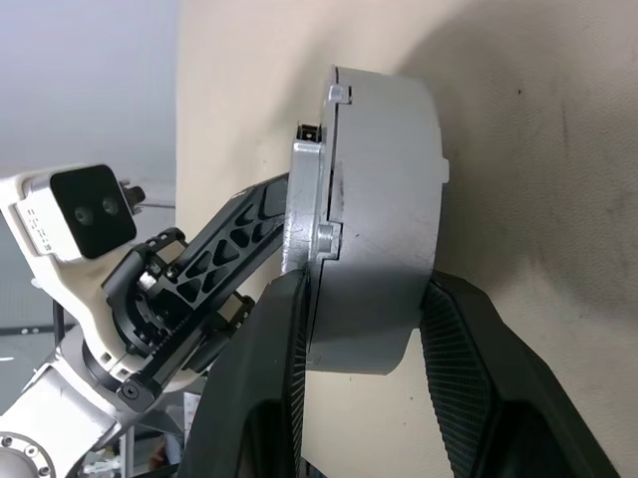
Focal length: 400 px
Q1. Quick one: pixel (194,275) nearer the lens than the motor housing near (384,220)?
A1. Nope

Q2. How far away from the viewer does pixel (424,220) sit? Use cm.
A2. Approx. 8.4 cm

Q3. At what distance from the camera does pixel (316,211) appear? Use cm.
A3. Approx. 8.8 cm

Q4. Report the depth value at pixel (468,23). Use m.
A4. Approx. 0.128 m

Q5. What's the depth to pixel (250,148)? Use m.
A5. Approx. 0.316 m

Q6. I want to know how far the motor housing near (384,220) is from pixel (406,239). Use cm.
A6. Approx. 0.6 cm

